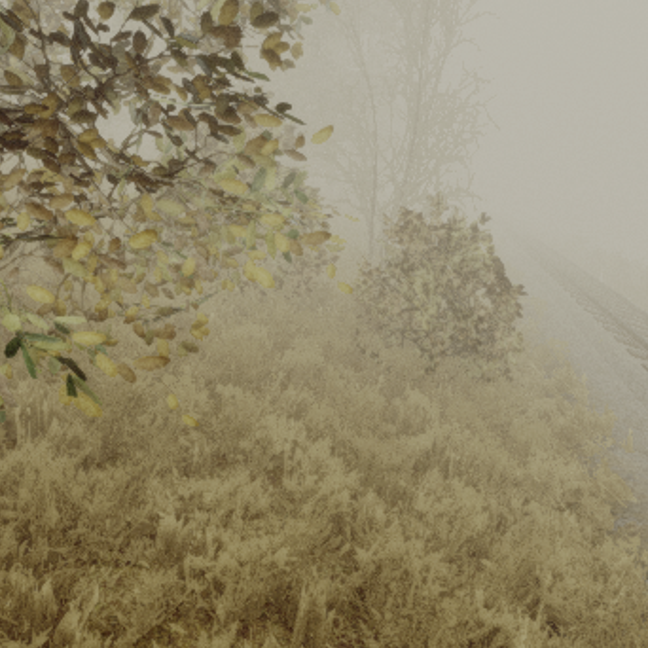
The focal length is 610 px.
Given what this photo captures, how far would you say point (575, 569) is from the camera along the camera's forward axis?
4.68m

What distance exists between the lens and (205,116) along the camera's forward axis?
3089 mm

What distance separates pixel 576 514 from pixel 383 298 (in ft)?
12.0

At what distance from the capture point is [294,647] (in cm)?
386

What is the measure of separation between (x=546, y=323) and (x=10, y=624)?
11912mm

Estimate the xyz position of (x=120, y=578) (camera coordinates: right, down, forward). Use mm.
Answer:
(-1242, 1563, 4068)

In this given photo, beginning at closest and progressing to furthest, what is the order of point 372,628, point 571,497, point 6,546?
point 6,546 < point 372,628 < point 571,497

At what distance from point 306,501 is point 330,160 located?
1112 cm

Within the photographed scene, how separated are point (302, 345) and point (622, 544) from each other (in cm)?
420

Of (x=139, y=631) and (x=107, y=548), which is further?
(x=107, y=548)

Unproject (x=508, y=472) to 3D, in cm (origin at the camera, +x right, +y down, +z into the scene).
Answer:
(178, 139, 576)

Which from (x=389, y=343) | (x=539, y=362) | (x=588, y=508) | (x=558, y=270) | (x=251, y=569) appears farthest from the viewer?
(x=558, y=270)

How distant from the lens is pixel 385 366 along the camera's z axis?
797cm

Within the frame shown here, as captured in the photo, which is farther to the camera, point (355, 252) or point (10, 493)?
point (355, 252)

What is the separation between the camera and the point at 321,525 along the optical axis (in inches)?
167

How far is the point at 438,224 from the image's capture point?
308 inches

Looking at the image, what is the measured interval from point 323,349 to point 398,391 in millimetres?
1123

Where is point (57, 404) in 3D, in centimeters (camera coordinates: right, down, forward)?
(-210, 62, 515)

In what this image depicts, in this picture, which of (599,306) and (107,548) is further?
(599,306)

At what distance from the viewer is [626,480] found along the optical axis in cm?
634

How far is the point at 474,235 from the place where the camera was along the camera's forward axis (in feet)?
27.4

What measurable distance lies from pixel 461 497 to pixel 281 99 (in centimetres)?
2076

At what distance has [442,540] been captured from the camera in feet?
15.8
